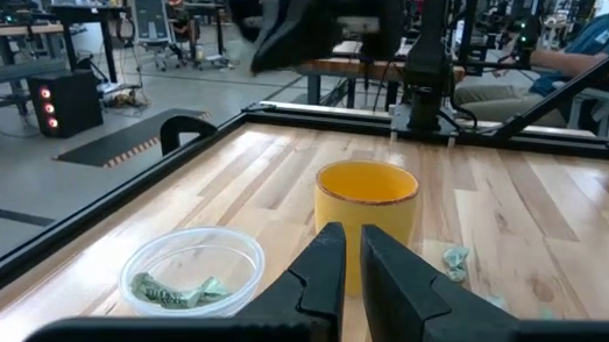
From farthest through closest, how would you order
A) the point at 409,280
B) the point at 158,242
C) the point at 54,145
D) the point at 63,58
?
1. the point at 63,58
2. the point at 54,145
3. the point at 158,242
4. the point at 409,280

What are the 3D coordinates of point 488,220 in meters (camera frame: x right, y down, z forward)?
(0.227, 0.061, 0.452)

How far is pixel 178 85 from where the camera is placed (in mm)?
4260

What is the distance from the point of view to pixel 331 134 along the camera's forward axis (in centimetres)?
74.4

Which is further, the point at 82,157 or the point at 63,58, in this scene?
the point at 63,58

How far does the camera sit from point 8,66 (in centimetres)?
307.6

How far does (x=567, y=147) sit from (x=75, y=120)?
349.2 centimetres

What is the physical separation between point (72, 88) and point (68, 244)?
10.727 ft

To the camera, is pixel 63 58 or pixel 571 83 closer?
pixel 571 83

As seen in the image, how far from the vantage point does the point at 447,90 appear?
691mm

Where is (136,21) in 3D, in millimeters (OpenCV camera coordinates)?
(-1799, -1610, 4156)

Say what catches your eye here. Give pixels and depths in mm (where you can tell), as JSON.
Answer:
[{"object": "small clear bin", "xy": [190, 275]}, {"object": "table", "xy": [261, 205], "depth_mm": 483}, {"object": "orange cup", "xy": [367, 199]}]

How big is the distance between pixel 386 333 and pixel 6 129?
4159 millimetres

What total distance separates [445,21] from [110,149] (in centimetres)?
289.7

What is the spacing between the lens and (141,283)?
0.939 ft

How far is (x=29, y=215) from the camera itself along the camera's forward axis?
2068mm

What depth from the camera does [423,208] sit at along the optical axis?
476 millimetres

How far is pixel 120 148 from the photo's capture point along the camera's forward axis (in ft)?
9.685
